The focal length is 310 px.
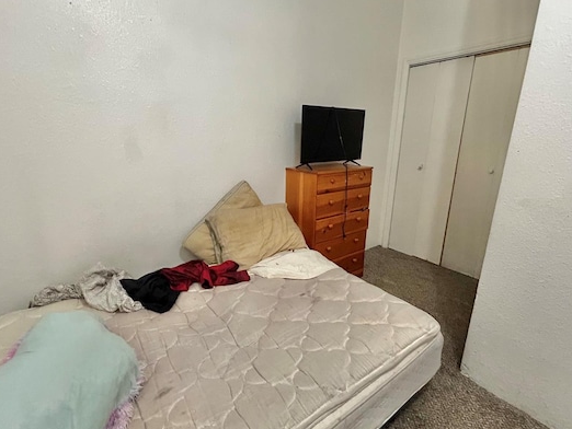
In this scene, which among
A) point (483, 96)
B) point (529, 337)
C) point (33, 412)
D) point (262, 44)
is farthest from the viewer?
point (483, 96)

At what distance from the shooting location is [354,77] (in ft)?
8.91

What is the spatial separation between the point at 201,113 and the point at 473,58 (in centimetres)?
228

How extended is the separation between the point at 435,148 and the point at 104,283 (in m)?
2.88

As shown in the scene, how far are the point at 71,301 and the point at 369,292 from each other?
4.99ft

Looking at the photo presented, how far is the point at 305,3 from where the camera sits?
2236 mm

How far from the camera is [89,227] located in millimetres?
1699

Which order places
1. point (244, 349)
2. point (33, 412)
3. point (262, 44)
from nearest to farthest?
point (33, 412)
point (244, 349)
point (262, 44)

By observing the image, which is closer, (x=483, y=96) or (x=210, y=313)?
(x=210, y=313)

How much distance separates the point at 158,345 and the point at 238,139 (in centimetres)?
141

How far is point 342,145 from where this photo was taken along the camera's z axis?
248cm

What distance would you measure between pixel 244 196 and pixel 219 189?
18cm

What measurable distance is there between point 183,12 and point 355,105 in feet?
5.38

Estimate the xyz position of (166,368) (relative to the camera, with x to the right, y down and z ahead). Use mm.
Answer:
(-451, 574, 1135)

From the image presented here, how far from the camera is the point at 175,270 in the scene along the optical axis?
174cm

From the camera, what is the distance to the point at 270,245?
1999mm

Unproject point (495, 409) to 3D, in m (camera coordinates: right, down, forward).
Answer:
(1.01, 0.94, 1.53)

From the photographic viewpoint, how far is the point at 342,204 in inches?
96.2

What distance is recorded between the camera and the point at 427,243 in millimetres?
3101

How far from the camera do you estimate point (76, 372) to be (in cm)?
87

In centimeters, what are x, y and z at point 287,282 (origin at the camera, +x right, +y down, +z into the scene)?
(0, 39, 173)

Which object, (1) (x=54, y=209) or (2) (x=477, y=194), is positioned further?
(2) (x=477, y=194)
